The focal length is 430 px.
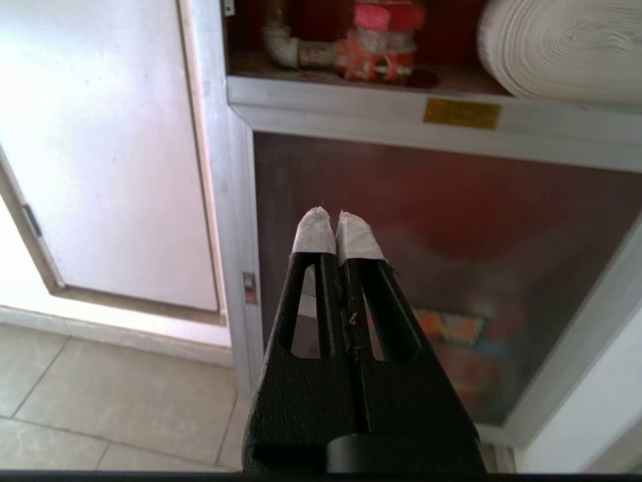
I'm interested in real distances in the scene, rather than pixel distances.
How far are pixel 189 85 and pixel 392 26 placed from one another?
435mm

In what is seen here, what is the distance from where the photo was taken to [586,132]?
1.793 feet

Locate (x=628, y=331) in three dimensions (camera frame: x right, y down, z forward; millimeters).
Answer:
(478, 141, 700)

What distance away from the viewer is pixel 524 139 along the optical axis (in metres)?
0.564

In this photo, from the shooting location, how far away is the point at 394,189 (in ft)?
2.104

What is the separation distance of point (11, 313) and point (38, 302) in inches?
5.46

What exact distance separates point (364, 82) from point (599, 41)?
272mm

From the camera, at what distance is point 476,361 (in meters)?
0.854

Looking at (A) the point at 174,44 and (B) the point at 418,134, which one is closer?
(B) the point at 418,134

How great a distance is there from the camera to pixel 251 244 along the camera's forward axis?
2.482 ft

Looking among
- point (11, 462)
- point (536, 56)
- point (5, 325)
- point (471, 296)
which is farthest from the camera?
point (5, 325)

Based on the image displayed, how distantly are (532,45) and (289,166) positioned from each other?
1.117 ft

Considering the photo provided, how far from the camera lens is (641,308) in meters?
0.674

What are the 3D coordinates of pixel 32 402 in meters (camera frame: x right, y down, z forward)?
(-0.821, 0.458, 1.185)

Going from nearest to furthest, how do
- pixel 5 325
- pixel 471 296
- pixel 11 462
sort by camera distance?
1. pixel 471 296
2. pixel 11 462
3. pixel 5 325

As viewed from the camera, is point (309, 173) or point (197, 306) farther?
point (197, 306)

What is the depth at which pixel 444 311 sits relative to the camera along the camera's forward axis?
0.785 metres

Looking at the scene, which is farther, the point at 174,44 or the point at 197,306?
the point at 197,306

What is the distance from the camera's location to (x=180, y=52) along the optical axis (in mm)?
778

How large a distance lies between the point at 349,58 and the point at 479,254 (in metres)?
0.352

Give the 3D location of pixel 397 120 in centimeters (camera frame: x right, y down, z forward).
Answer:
(9.8, -15.6, 57.3)

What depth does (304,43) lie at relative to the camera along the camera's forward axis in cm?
60.7

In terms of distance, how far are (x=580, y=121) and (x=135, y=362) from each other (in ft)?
4.202
